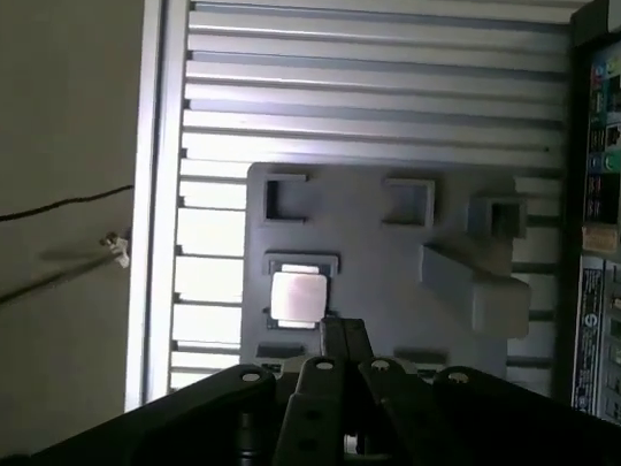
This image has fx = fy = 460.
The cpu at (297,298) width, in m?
0.043
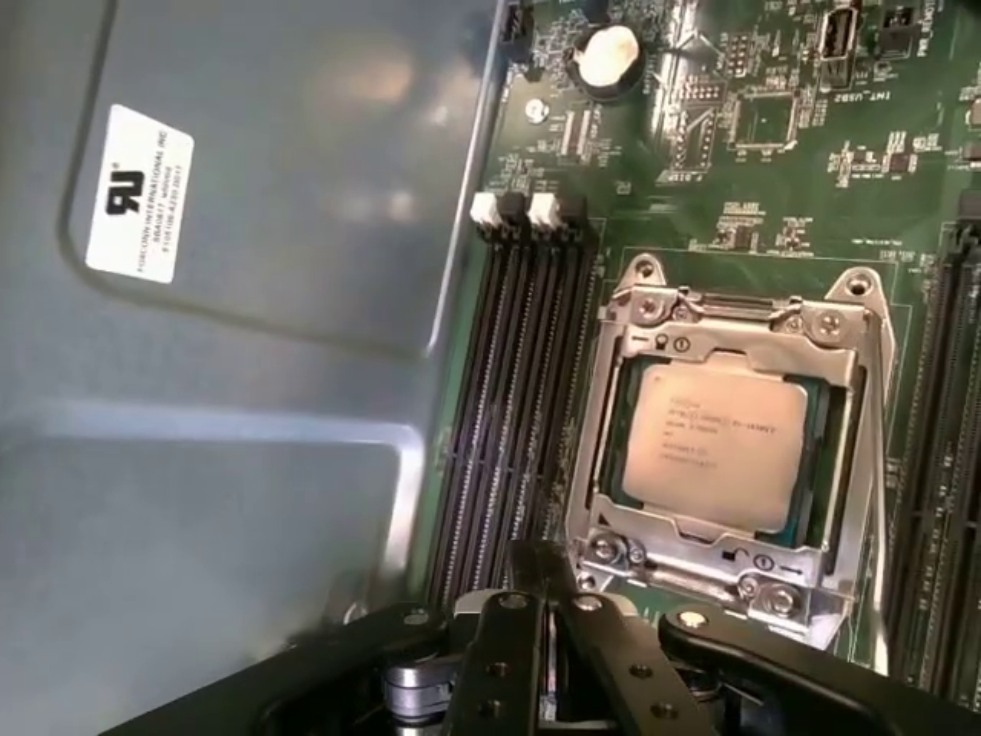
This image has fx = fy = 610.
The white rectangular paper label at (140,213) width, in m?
0.016
